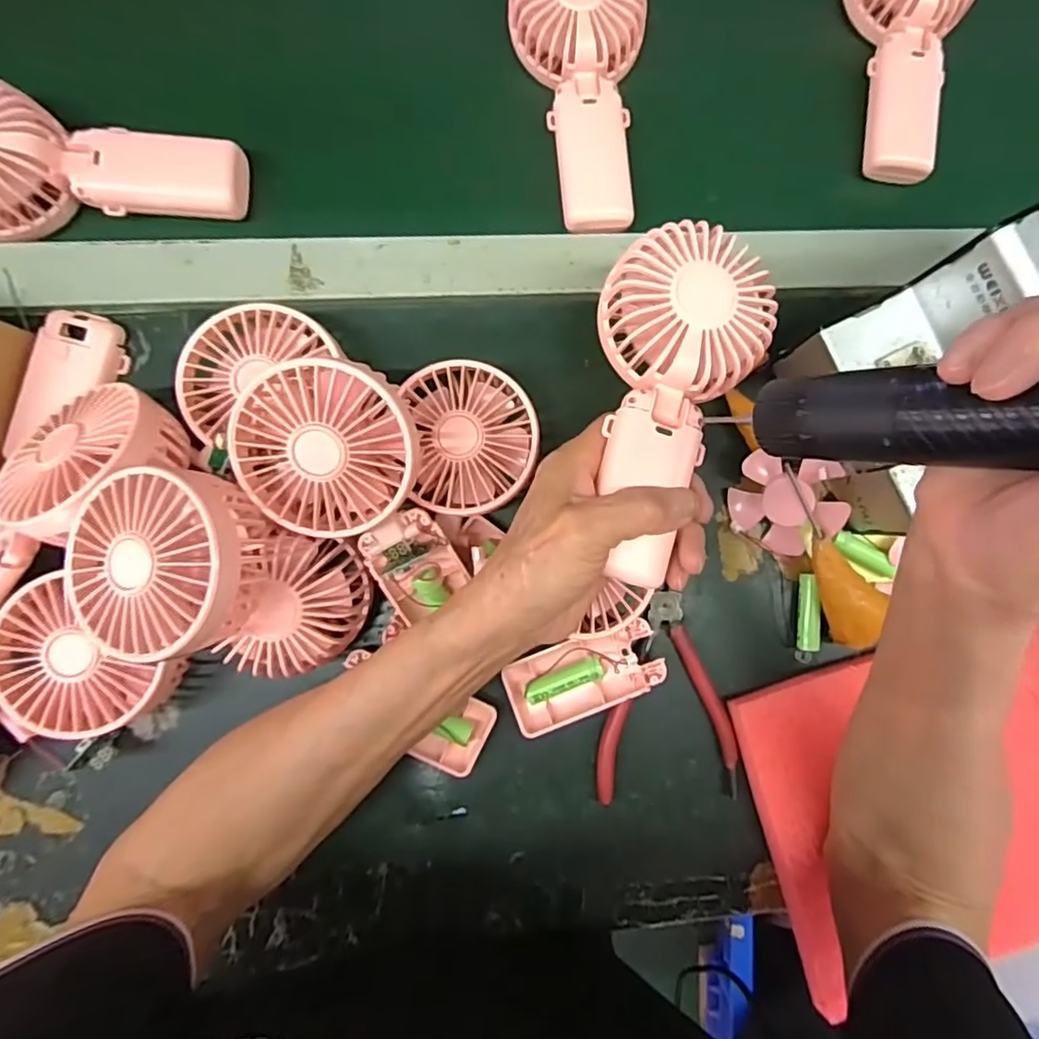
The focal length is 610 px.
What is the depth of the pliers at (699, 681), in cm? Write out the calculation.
Opposite edges: (679, 594), (602, 804)
True size parallel to the image plane ≈ 14.2 cm
Size in the image = √((679 − 602)² + (804 − 594)²) = 224 px
Distance = focal length × true size ÷ size in the image = 610 × 14.2 ÷ 224 = 38.7 cm
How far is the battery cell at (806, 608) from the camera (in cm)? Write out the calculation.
Opposite edges: (808, 573), (808, 654)
True size parallel to the image plane ≈ 5.3 cm
Size in the image = 654 − 573 = 81 px
Distance = focal length × true size ÷ size in the image = 610 × 5.3 ÷ 81 = 39.9 cm
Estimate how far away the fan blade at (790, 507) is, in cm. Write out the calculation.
Opposite edges: (727, 507), (850, 507)
True size parallel to the image plane ≈ 8.0 cm
Size in the image = 850 − 727 = 123 px
Distance = focal length × true size ÷ size in the image = 610 × 8.0 ÷ 123 = 39.7 cm
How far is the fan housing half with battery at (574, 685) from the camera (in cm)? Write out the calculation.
Opposite edges: (515, 718), (664, 659)
True size parallel to the image plane ≈ 9.8 cm
Size in the image = √((664 − 515)² + (718 − 659)²) = 160 px
Distance = focal length × true size ÷ size in the image = 610 × 9.8 ÷ 160 = 37.4 cm
